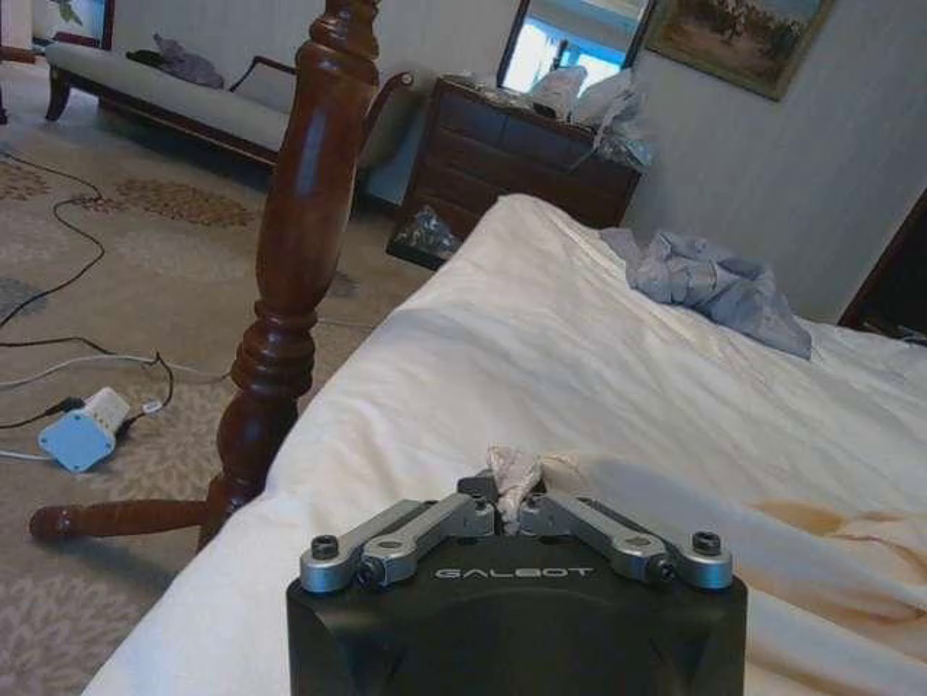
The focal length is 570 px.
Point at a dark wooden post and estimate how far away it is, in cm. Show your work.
Location: (307, 210)
Edges: (259, 266), (331, 281)
Span in the image = √((331 - 259)² + (281 - 266)²) = 74 px
Real span ≈ 8.4 cm
Depth = focal length · real span / span in the image = 570 · 8.4 / 74 = 64.7 cm
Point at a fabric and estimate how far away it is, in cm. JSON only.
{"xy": [529, 348], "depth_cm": 62.4}
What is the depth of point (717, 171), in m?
3.347
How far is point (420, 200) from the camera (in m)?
3.150
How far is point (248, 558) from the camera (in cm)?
25.7
